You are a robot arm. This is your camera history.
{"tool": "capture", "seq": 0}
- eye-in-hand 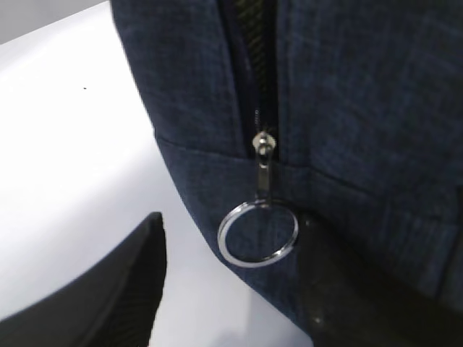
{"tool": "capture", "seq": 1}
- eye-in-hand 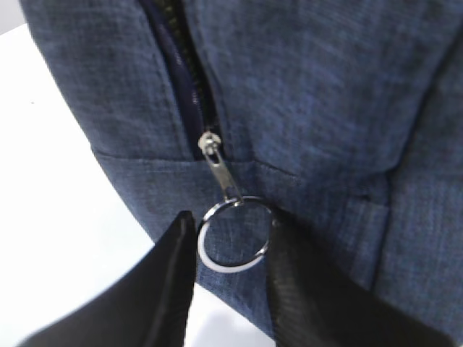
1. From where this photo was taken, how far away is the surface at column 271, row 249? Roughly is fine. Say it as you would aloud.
eleven centimetres
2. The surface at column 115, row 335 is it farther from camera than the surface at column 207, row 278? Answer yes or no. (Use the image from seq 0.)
no
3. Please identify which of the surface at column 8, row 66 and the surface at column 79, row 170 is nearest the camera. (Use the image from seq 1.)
the surface at column 79, row 170
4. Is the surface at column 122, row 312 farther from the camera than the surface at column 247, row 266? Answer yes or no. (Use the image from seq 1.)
no
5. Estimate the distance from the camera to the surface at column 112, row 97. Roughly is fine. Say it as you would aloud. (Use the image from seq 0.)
thirty-six centimetres
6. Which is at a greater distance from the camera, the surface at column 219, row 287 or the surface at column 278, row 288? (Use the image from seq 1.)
the surface at column 219, row 287
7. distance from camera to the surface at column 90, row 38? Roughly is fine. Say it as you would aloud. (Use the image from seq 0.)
fifty-one centimetres
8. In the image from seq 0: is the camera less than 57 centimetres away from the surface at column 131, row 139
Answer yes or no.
yes
